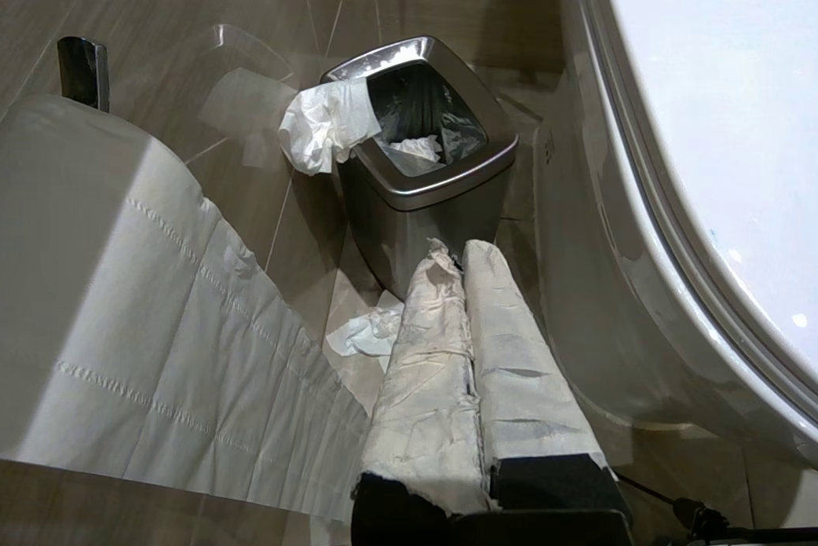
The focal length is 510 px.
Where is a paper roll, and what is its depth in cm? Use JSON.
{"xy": [65, 276], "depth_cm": 14.0}
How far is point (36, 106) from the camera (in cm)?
14.8
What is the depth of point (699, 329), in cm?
33.2
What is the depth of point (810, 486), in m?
0.672
